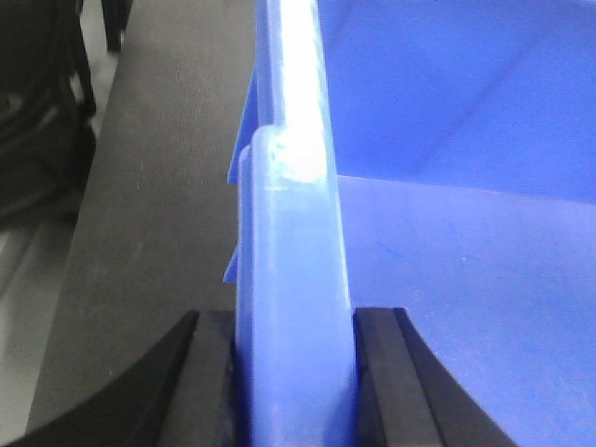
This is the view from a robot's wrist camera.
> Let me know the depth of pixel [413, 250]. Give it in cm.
Roughly 31.6 cm from the viewpoint.
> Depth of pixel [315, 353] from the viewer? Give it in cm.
Its depth is about 8.2 cm.
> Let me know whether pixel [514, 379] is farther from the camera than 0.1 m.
yes
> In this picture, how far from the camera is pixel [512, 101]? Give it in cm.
About 26.2 cm.
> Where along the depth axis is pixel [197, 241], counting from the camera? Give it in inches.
Its depth is about 18.4 in.
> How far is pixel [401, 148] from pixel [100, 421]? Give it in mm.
That's roughly 256 mm.
